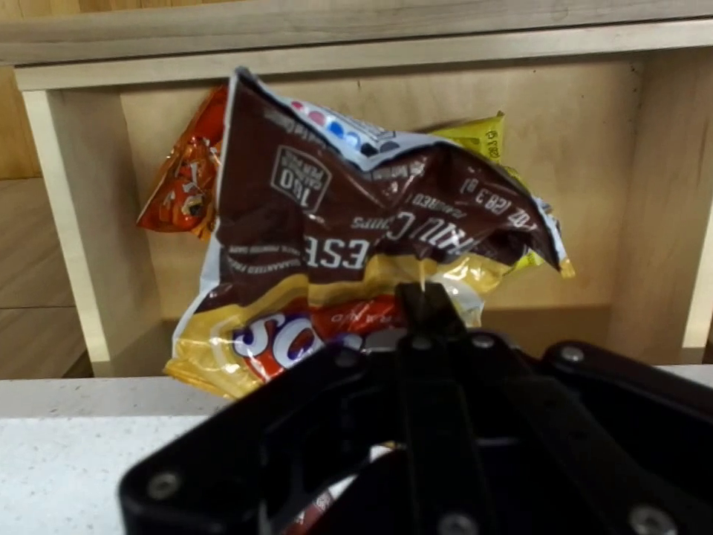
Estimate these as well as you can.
> What depth would a depth sensor at the camera report for the surface at (593,73)? Measure in inches. No need to be exact. Reply in plain English.
From where the picture was taken, the surface at (593,73) is about 14 in away.
> I want to know how far the surface at (77,231) is from the camera. Measure in inches. No need to be exact. Reply in plain English.
In this image, the depth of the surface at (77,231) is roughly 12 in.
> I'm trying to figure out if the surface at (48,120) or the surface at (43,300) is closer to the camera. Which? Reply in plain English.
For the surface at (48,120) versus the surface at (43,300), closer to the camera is the surface at (48,120).
> Is the surface at (36,69) at less than 20 in from the camera?
yes
> How far into the scene is the surface at (458,135), counting from the camera? Measure in inches. No need to be exact. Reply in plain English.
The z-distance from the camera to the surface at (458,135) is 13 in.
> From where this photo was taken, how far away is the surface at (583,332)? Measure in inches. No need to be exact. Reply in plain English.
Seen from the camera, the surface at (583,332) lies at a depth of 17 in.
> Straight-line distance, the surface at (583,332) to the surface at (43,300)? Measure in inches. No need to be exact. Reply in plain English.
The Euclidean distance from the surface at (583,332) to the surface at (43,300) measures 18 in.
> Estimate the true distance between the surface at (458,135) and the surface at (77,231). Measure in inches. No need to be exact. Reply in plain English.
The segment joining the surface at (458,135) and the surface at (77,231) has a length of 9 in.
